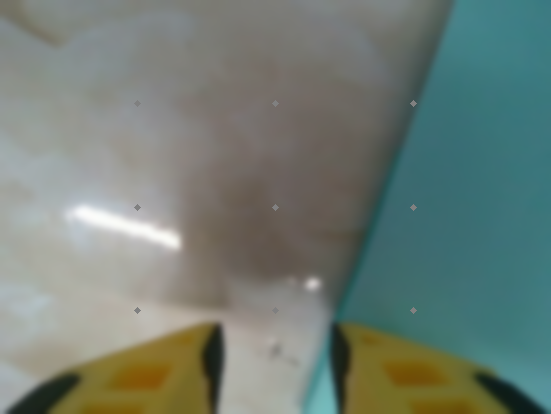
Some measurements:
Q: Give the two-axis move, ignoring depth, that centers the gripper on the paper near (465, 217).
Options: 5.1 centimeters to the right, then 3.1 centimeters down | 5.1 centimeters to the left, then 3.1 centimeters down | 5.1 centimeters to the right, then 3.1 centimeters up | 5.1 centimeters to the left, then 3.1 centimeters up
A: 5.1 centimeters to the right, then 3.1 centimeters up
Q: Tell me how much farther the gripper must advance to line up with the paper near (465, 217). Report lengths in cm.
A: 1.3 centimeters
